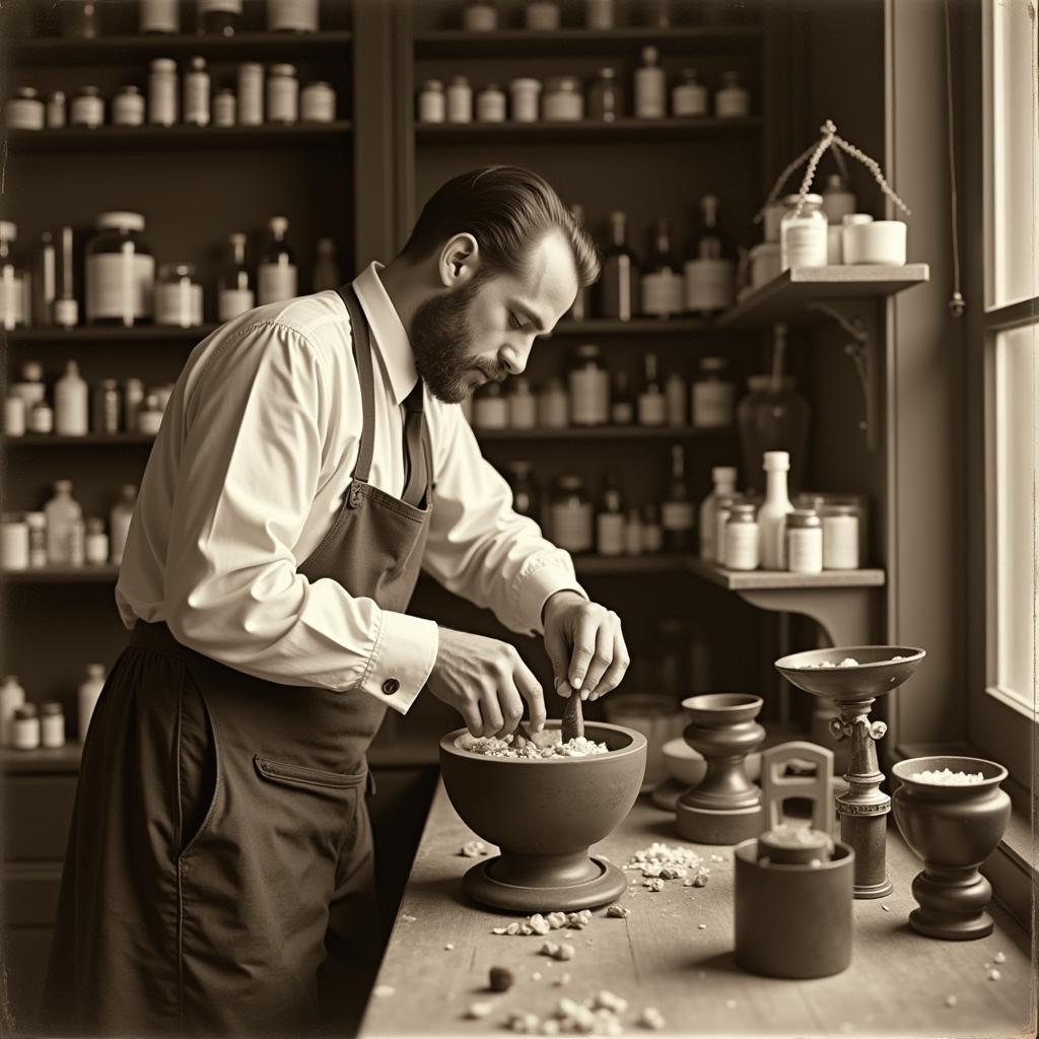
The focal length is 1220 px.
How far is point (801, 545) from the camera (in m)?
2.232
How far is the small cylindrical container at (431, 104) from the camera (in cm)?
302.9
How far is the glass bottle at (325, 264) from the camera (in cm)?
305.7
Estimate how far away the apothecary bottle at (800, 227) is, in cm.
213.9
